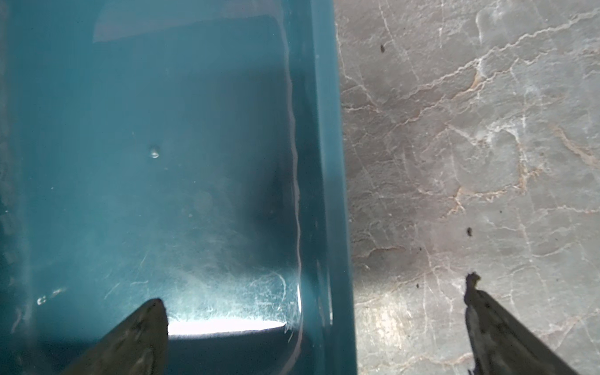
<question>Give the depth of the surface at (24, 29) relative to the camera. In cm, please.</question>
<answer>14.1</answer>
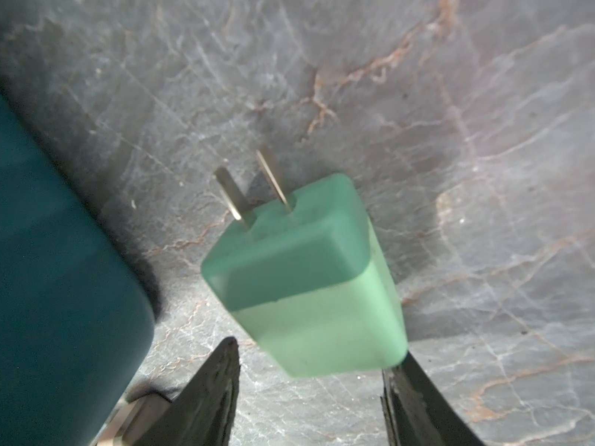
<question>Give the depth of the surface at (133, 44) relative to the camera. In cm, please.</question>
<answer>6.6</answer>
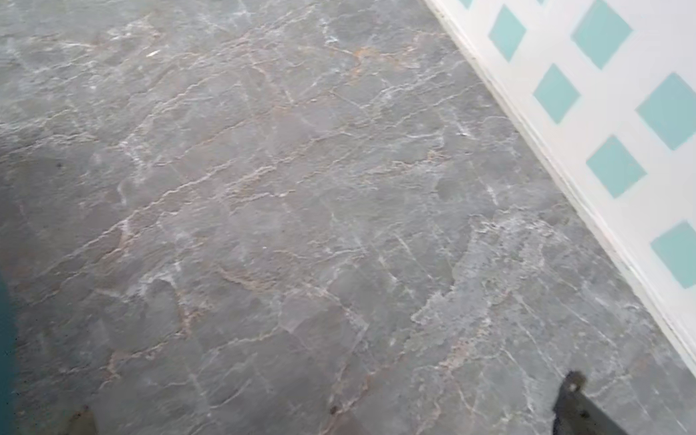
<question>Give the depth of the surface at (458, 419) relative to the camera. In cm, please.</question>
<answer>19.5</answer>
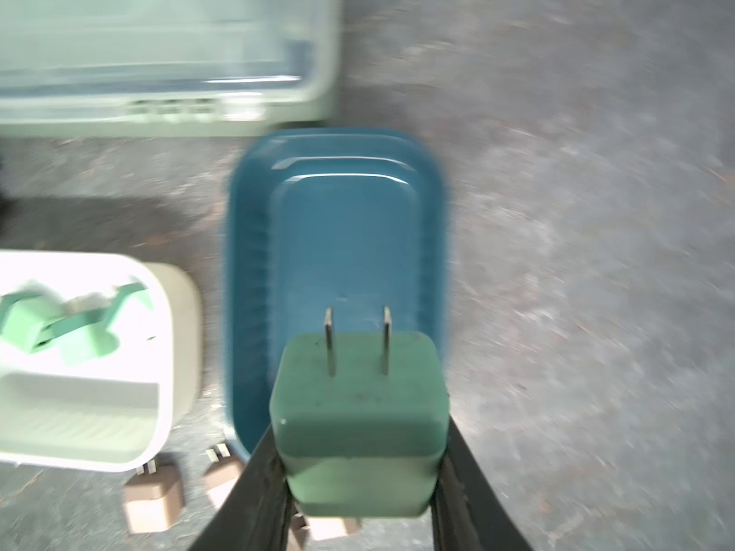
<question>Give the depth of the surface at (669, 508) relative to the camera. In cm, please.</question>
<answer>28.7</answer>
